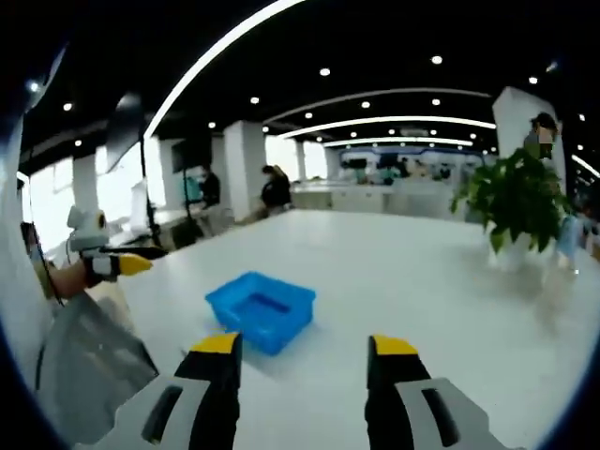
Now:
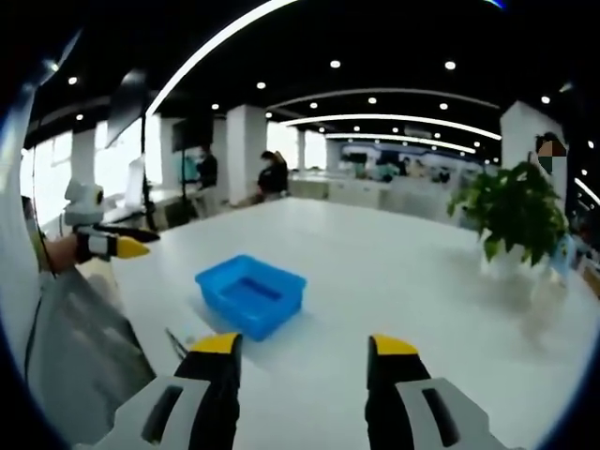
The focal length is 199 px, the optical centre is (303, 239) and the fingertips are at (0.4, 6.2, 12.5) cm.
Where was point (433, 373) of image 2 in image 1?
[433, 373]
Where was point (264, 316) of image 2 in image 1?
[276, 329]
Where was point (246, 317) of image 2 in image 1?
[258, 331]
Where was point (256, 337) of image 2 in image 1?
[270, 352]
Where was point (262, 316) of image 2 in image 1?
[274, 330]
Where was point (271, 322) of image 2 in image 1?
[283, 336]
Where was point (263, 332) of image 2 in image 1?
[276, 346]
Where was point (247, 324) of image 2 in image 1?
[260, 339]
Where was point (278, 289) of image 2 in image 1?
[288, 302]
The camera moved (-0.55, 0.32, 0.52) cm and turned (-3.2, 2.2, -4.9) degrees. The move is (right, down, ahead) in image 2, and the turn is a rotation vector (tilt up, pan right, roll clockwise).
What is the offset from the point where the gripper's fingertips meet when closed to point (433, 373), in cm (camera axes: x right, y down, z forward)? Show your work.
Same point in image 1: (433, 373)
Lens distortion: too large to triangulate
Estimated depth ≈ 17.8 cm
Right of the camera ≈ 17.6 cm
Down from the camera ≈ 18.2 cm
Offset = (right, down, depth) − fingertips = (17.6, 18.2, 17.8) − (0.4, 6.2, 12.5) = (17.2, 12.0, 5.3) cm
Between the fingers? no
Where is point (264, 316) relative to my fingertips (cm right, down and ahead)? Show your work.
Same point in image 1: (276, 329)
Lens distortion: small
With the camera's turn undone = (276, 329) rotated by (3.2, -2.2, 4.9) degrees = (262, 314)
Parallax in x = 262 − 264 = -2 px, too small to triangulate
Estimated depth ≈ 24.5 cm
Right of the camera ≈ -5.0 cm
Down from the camera ≈ 10.2 cm
Offset = (right, down, depth) − fingertips = (-5.0, 10.2, 24.5) − (0.4, 6.2, 12.5) = (-5.4, 4.0, 12.0) cm
Between the fingers? no
